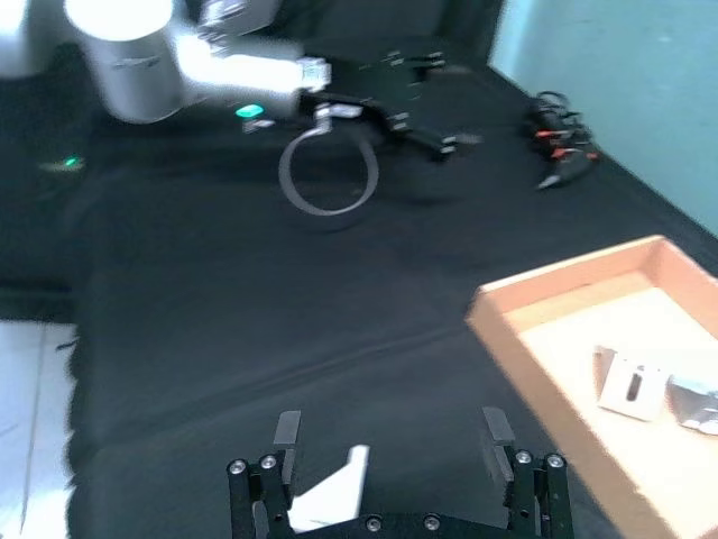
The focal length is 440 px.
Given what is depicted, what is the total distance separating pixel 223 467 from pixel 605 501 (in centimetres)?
22.7

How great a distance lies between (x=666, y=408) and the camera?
31.6 cm

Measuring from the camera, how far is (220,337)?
1.038 ft

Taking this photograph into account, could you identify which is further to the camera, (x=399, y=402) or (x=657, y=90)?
(x=657, y=90)

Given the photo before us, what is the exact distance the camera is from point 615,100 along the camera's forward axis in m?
0.829

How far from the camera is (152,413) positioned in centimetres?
27.4

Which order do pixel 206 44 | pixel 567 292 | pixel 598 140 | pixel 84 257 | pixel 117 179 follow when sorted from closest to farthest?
pixel 206 44, pixel 84 257, pixel 567 292, pixel 117 179, pixel 598 140

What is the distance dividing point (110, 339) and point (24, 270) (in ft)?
2.750

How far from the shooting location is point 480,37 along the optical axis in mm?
925

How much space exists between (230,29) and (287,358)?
23.5 cm

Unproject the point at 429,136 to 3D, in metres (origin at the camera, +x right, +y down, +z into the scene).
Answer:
(0.056, -0.106, 0.351)

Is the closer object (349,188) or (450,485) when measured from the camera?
(450,485)

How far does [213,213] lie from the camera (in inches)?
15.87

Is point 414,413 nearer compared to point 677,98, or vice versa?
point 414,413

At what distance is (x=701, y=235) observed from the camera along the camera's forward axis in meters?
0.467

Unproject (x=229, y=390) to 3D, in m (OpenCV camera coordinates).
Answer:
(-0.085, 0.079, 0.290)

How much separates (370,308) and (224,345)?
0.113 meters

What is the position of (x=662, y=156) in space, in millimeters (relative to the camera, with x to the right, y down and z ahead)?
(534, -200, 768)

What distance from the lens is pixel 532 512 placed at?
0.392ft

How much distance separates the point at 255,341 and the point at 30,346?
98.0cm

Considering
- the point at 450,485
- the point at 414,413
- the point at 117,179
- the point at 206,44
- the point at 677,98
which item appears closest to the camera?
the point at 450,485

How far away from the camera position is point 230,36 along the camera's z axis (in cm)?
31.3

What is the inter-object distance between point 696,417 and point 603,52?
0.781 meters
